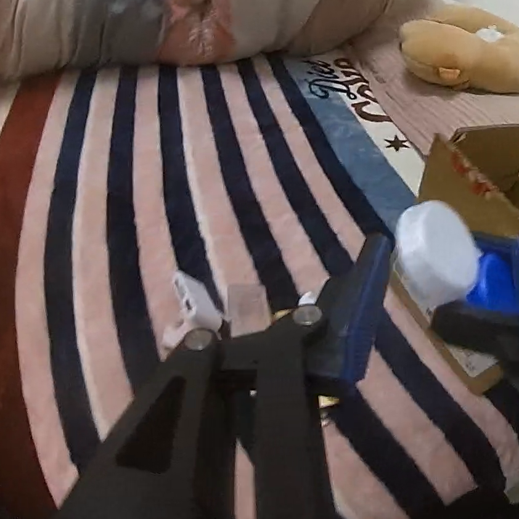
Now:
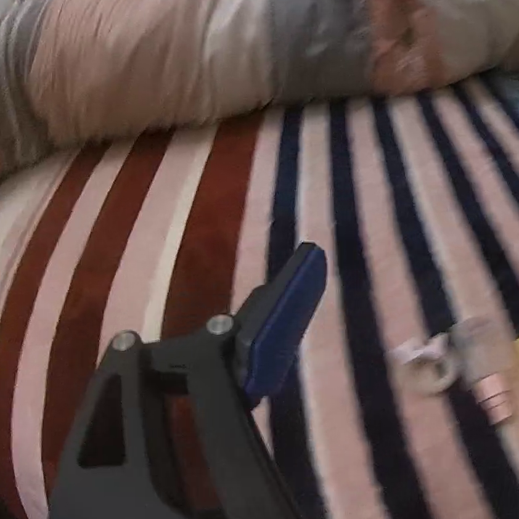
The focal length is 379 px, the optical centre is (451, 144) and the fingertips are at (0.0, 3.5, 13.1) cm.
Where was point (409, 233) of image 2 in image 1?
[177, 202]
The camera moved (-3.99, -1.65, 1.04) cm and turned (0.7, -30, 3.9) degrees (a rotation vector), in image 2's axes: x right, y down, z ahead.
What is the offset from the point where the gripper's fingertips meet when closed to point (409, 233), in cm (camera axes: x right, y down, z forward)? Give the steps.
In image 1: (177, 202)
Lens distortion: too large to triangulate
Depth by eye ≈ 38.1 cm
Right of the camera ≈ -4.3 cm
Down from the camera ≈ 9.1 cm
Offset = (right, down, depth) - fingertips = (-4.3, 9.1, 38.1) - (0.0, 3.5, 13.1) = (-4.3, 5.6, 25.0) cm
Would closing now pinch that exact spot? no
